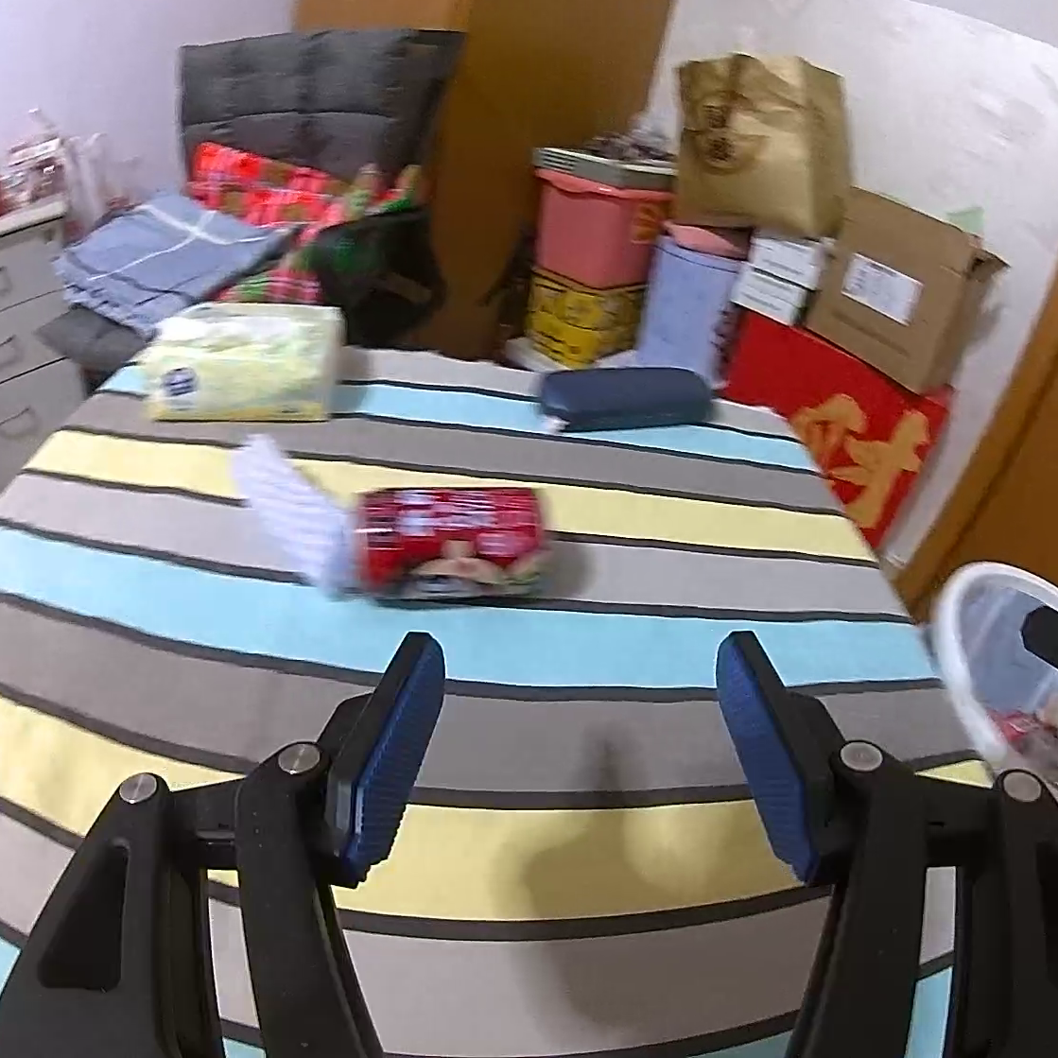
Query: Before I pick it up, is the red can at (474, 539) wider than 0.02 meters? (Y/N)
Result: Y
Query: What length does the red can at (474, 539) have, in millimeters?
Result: Around 81 millimeters
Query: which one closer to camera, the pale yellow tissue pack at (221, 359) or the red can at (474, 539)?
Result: The red can
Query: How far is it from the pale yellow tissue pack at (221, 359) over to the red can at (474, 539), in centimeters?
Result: Around 22.0 centimeters
